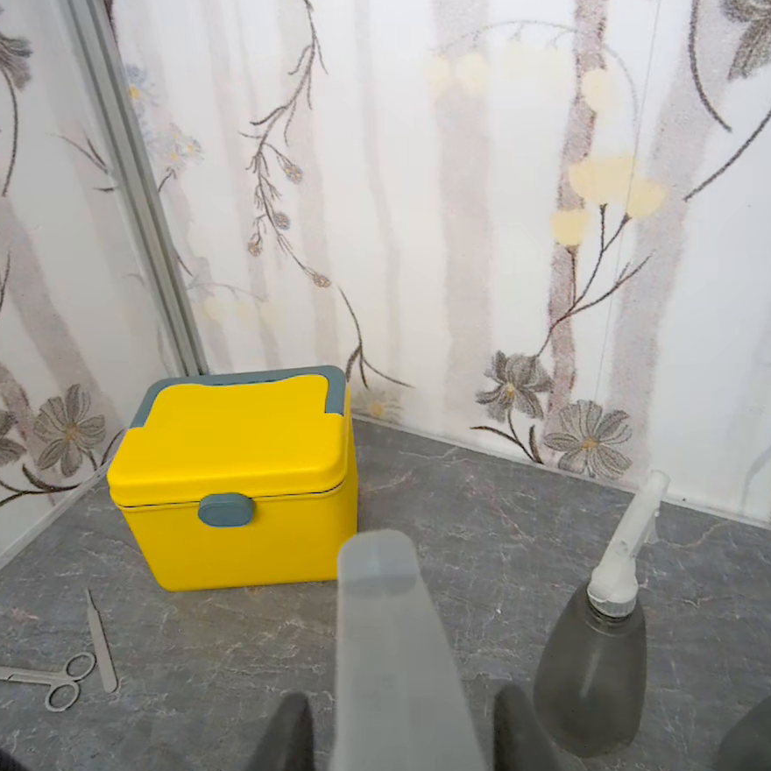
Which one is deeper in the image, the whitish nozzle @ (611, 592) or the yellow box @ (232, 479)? The yellow box is the farther one.
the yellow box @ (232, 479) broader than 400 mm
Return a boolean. false
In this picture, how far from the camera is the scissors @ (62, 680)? Roughly 54.9 cm.
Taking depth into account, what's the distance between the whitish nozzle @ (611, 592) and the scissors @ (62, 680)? It comes to 49.4 cm.
